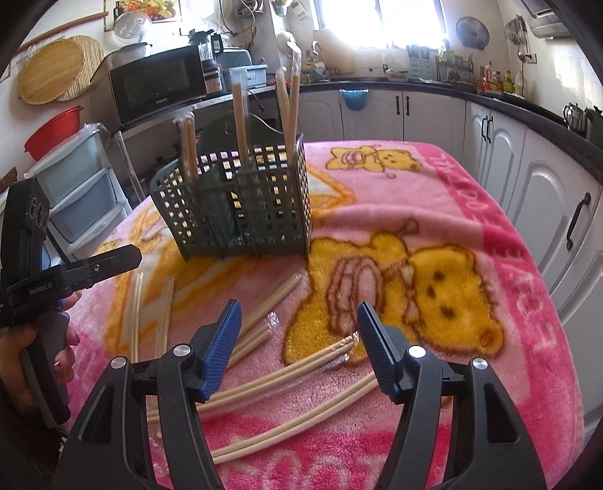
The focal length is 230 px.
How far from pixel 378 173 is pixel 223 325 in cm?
39.5

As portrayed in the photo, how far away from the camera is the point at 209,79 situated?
87.9 centimetres

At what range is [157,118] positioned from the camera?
26.76 inches

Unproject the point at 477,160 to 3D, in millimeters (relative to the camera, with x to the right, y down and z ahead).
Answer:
(904, -444, 849)

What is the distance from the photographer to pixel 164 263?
29.0cm

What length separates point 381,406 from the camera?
12.6 cm

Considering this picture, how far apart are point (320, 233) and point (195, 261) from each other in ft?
0.553

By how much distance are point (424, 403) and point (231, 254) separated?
0.855 feet

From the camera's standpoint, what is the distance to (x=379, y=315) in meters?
0.188

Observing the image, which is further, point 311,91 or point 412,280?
point 311,91

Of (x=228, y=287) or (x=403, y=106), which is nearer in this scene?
(x=228, y=287)

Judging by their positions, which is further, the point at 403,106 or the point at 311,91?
the point at 311,91

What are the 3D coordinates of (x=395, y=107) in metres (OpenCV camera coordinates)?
(0.588, -0.861, 1.134)

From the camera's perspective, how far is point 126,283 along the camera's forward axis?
0.271 meters

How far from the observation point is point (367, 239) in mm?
266

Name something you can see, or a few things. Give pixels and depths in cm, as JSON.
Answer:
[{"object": "pink bear blanket", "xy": [433, 234], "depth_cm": 24.8}, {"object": "microwave", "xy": [154, 83], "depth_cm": 58.8}, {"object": "dark green lattice utensil basket", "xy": [241, 203], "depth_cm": 22.3}]

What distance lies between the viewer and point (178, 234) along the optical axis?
26.4cm

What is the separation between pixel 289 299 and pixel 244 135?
184 mm
